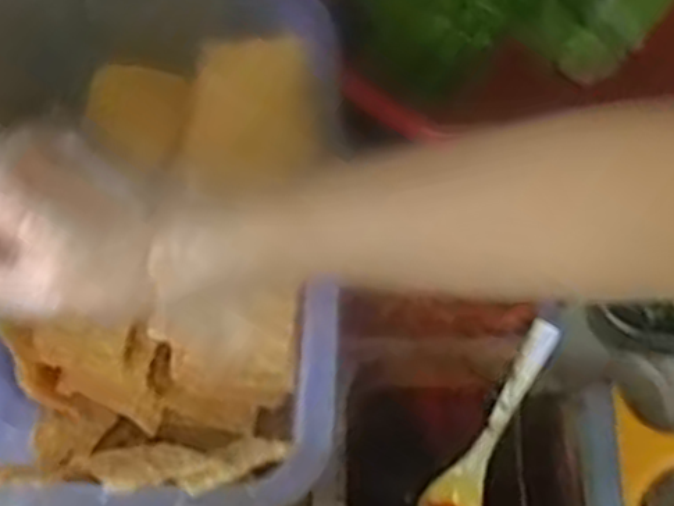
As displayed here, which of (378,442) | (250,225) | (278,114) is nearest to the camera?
(250,225)

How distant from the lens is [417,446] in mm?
672

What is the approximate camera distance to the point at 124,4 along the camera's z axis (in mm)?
608

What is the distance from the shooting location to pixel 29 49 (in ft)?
1.994

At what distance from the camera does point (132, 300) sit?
0.395m

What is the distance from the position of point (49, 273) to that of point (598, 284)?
20.5 centimetres

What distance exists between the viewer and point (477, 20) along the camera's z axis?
2.290ft

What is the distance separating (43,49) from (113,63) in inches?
1.63

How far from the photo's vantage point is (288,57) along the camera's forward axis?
0.598 metres

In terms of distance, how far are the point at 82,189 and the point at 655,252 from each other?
0.208 metres

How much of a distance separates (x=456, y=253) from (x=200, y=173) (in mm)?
257

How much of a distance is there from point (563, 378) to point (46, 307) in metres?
0.375

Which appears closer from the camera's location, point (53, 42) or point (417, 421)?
point (53, 42)

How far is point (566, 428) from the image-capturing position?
636mm

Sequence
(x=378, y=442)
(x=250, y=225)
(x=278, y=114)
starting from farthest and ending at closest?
(x=378, y=442)
(x=278, y=114)
(x=250, y=225)

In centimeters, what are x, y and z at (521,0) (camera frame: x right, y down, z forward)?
(12.2, -16.7, 68.8)

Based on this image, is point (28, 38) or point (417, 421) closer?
point (28, 38)

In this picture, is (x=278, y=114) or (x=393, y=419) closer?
(x=278, y=114)

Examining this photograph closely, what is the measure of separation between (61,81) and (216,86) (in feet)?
0.326

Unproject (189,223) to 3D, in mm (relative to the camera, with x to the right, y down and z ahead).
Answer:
(-55, -11, 379)

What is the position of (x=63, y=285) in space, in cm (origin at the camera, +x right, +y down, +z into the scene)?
(-10.5, 1.2, 38.8)

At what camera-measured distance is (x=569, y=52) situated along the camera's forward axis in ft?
2.320

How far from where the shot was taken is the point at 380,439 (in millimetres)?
673
